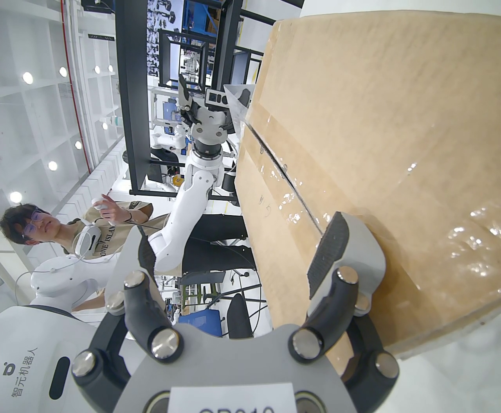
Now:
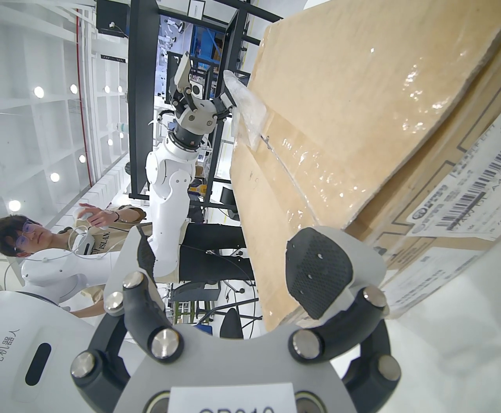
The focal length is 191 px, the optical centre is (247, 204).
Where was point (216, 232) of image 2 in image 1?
[220, 224]
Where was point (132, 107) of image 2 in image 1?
[125, 99]
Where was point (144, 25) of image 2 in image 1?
[132, 7]
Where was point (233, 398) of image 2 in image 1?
on the gripper
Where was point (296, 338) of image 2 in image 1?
on the gripper
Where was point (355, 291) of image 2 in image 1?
on the gripper
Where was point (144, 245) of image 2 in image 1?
on the gripper
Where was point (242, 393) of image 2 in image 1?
on the gripper
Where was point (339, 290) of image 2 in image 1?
on the gripper
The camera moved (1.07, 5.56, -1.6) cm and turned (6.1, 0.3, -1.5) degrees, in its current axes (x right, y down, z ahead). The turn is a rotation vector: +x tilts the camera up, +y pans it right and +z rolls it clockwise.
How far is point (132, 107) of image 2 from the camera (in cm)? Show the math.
Same point in image 1: (125, 99)
Lens distortion: too large to triangulate
Depth ~ 65.9 cm
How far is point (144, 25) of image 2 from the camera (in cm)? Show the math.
Same point in image 1: (132, 7)
Lens distortion: too large to triangulate
Depth ~ 60.8 cm
